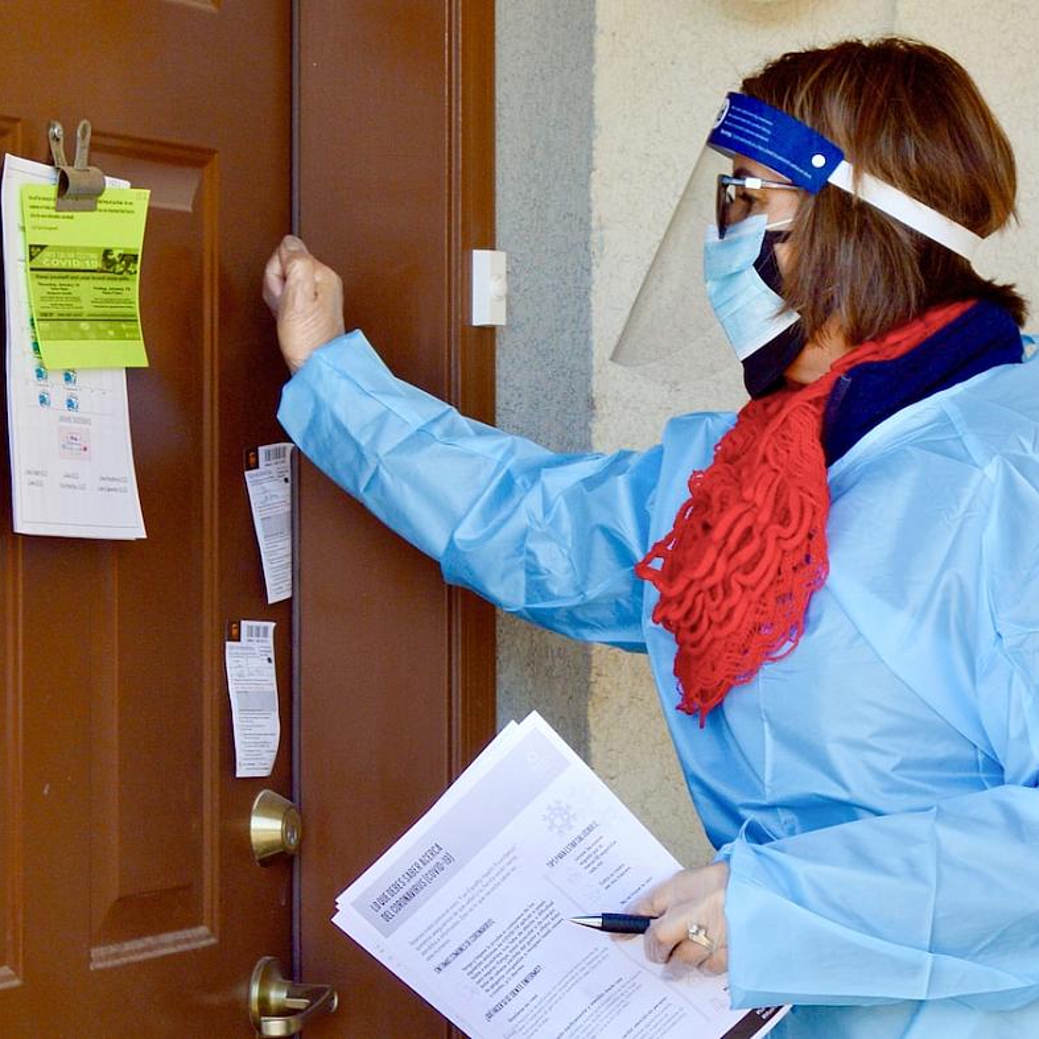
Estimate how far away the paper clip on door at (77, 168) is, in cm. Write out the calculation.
Endpoints: (78, 122), (90, 212)
Actual size ≈ 7.3 cm
Apparent size = √((90 - 78)² + (212 - 122)²) = 91 px
Focal length ≈ 3700 px
Distance from the camera = focal length × actual size / apparent size = 3700 × 7.3 / 91 = 296.8 cm
